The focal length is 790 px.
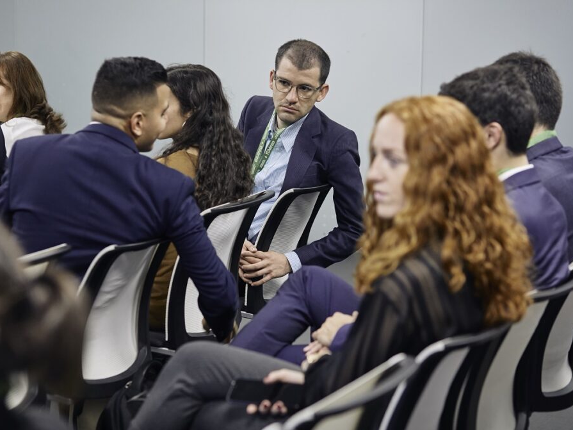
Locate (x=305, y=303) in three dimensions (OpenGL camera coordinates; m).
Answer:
(0.05, -0.23, -2.09)

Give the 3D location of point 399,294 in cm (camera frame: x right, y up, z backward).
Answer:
(19, -13, -133)

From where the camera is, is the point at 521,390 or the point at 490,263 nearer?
the point at 490,263

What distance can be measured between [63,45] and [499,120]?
5613mm

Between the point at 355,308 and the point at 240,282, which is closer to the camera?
the point at 355,308

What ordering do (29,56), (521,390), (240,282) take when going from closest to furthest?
(521,390), (240,282), (29,56)

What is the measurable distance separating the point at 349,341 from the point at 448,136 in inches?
16.0

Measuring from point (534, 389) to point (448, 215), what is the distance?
0.87 metres

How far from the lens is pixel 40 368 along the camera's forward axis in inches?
38.1

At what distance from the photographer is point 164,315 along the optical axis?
8.23ft

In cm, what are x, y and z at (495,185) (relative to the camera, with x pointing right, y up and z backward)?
(39, 5, -147)

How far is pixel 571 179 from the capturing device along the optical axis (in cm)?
244

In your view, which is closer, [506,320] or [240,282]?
[506,320]

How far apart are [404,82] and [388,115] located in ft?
14.2

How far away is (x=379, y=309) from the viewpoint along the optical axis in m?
1.34

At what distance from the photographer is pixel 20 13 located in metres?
6.91

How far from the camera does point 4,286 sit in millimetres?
939

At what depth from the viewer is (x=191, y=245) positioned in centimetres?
214

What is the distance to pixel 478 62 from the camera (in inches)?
214

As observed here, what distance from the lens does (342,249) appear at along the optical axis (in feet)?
10.8

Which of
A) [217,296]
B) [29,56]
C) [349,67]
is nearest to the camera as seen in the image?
[217,296]

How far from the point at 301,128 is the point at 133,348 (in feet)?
5.06

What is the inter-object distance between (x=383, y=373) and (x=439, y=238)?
296 millimetres
